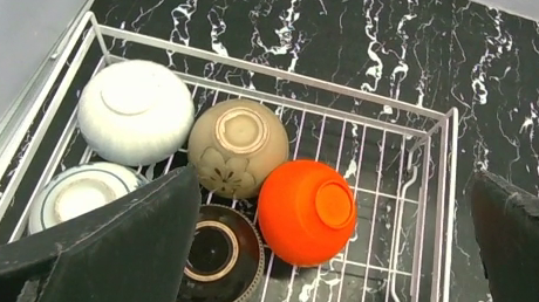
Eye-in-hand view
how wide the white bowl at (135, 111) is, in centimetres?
11.0
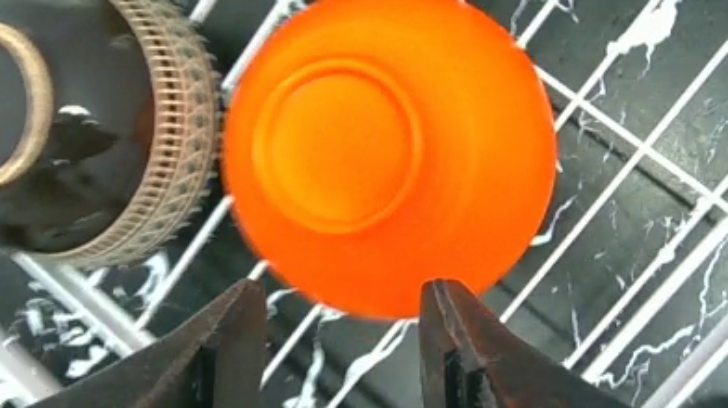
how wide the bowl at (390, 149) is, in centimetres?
10.1
